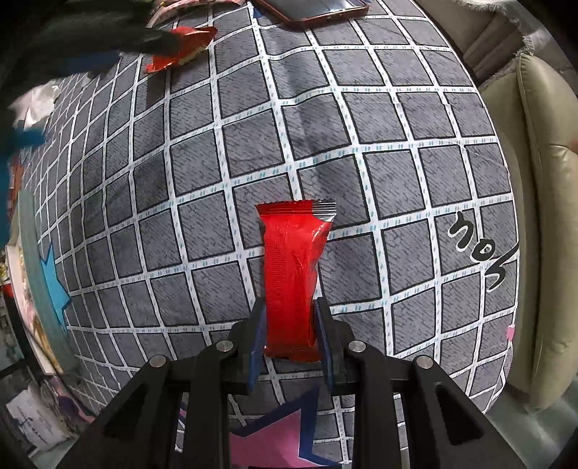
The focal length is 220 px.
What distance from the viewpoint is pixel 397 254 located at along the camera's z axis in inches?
4.35

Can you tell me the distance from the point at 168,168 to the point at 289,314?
0.354 feet

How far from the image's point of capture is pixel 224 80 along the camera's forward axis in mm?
106

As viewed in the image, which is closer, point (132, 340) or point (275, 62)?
point (275, 62)

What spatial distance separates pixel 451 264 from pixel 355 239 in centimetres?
6.4

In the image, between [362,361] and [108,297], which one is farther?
[108,297]

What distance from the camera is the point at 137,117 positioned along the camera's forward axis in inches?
4.39

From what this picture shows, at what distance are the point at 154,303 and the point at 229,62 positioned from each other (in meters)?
0.166

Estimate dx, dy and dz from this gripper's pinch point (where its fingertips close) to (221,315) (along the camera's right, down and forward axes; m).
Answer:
(-0.041, 0.003, -0.010)

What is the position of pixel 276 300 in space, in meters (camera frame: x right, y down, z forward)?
(-0.007, 0.026, 0.105)

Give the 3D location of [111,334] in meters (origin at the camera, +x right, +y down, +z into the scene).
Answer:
(-0.151, 0.074, 0.131)

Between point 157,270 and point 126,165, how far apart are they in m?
0.077

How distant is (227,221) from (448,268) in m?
0.130

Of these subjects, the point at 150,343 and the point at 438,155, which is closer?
the point at 438,155

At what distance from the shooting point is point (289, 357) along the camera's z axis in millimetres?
110

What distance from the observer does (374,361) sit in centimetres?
6.3

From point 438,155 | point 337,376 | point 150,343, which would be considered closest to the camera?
point 337,376

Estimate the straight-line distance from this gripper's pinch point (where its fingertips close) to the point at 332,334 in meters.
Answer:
0.053

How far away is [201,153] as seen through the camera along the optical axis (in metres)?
0.111

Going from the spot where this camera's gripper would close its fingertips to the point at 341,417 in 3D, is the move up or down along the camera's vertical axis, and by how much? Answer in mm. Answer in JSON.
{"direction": "down", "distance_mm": 86}

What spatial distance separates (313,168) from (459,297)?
12.0cm

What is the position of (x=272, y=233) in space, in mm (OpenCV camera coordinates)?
(-9, -6, 107)

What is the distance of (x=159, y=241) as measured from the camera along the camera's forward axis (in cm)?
11.8

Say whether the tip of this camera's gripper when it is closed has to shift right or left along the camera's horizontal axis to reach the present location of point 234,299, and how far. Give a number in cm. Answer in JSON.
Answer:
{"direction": "left", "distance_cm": 3.2}

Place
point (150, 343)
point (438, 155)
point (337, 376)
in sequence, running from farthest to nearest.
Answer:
point (150, 343) > point (438, 155) > point (337, 376)

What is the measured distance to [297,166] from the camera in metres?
0.110

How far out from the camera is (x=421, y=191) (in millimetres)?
105
